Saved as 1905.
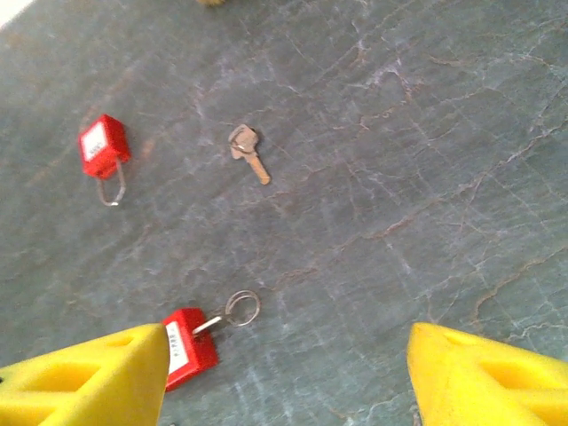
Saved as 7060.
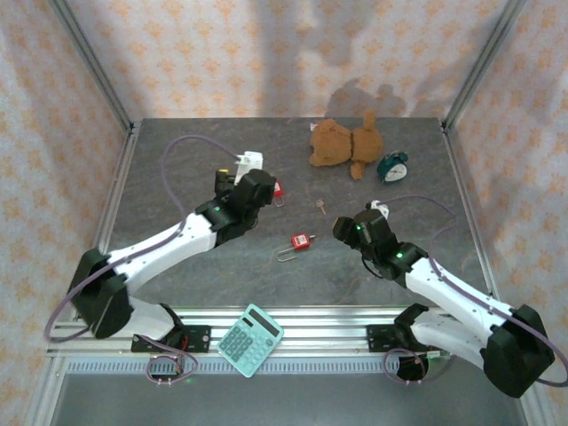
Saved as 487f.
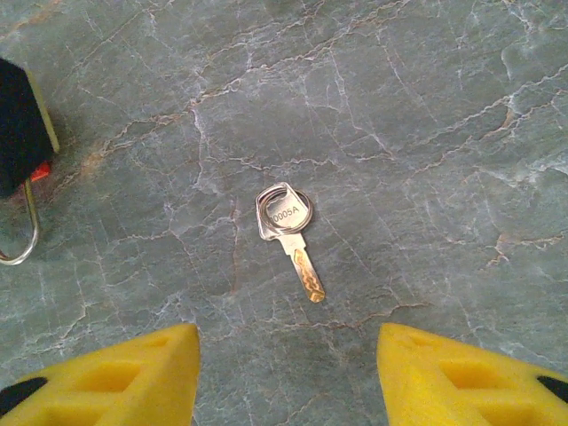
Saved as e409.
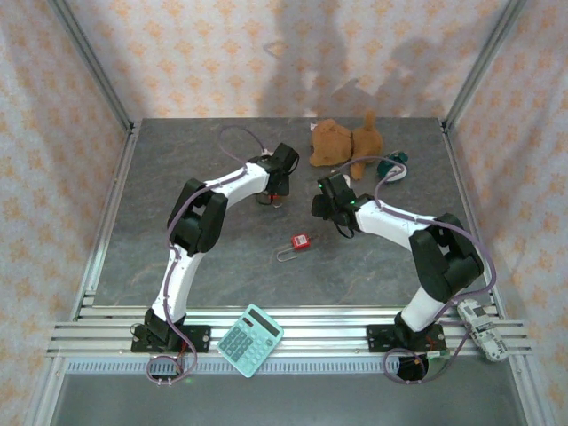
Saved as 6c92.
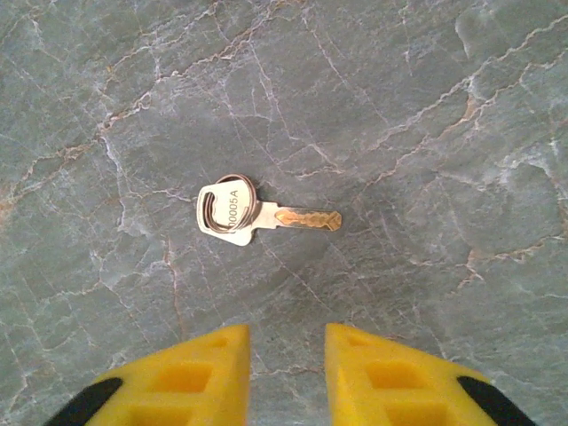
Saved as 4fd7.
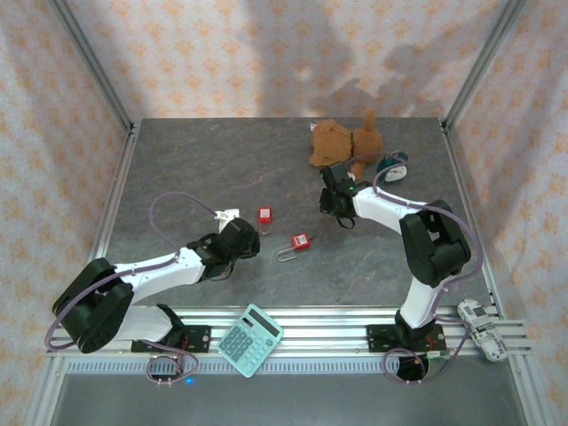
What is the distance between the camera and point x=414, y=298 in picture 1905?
It's about 7.0 inches away.

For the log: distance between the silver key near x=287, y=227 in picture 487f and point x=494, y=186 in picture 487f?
Around 3.3 inches, point to point.

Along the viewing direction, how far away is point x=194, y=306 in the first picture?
I'd say 9.4 inches.

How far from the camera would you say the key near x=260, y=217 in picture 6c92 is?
The depth is 5.0 inches.

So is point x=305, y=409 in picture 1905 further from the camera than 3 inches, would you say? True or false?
True.

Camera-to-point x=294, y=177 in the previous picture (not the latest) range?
Roughly 4.9 inches from the viewpoint.

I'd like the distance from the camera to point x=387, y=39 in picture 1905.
Maybe 8.8 inches.

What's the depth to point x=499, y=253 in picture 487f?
Its depth is about 5.2 inches.

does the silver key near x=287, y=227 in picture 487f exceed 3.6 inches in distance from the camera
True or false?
True.

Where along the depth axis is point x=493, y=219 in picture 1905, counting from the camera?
That's 6.7 inches.

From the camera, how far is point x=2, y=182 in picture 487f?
Approximately 5.2 inches.

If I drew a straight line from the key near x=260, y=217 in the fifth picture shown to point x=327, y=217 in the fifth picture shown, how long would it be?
Roughly 1.0 inches in a straight line.

